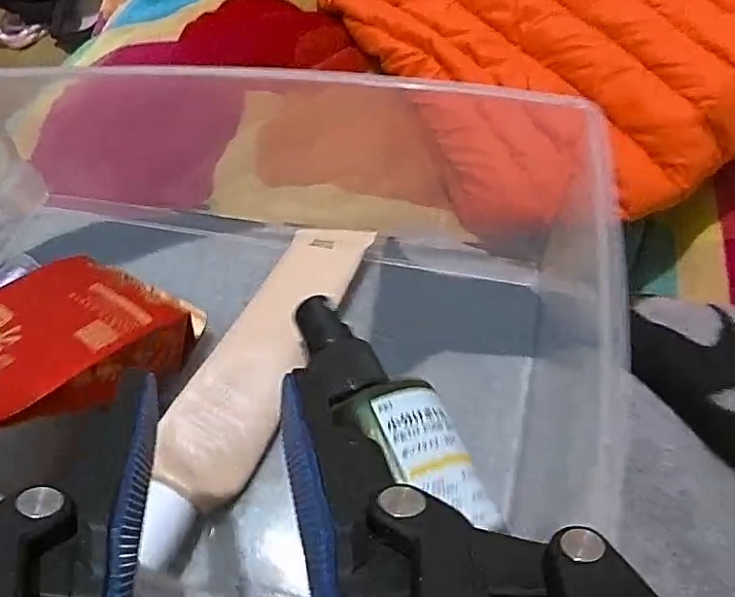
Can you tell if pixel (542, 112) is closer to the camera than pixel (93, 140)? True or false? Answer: true
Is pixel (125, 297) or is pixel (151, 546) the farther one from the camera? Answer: Pixel (125, 297) is more distant.
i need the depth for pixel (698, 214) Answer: Estimated at 39.2 cm.
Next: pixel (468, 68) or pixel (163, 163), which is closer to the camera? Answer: Pixel (163, 163), it seems.
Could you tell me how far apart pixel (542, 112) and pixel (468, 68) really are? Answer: About 20.5 cm.
